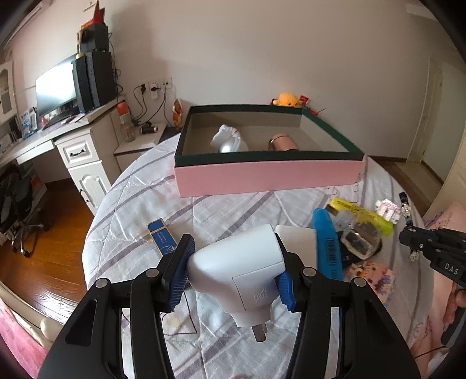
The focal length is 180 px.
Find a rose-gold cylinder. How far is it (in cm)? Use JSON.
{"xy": [282, 142], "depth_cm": 25.1}
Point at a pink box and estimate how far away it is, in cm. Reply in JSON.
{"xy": [326, 159], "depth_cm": 21.4}
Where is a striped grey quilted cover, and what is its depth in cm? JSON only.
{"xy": [206, 345], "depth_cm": 9.9}
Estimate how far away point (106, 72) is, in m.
0.745
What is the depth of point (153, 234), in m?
0.165
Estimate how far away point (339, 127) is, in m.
1.436
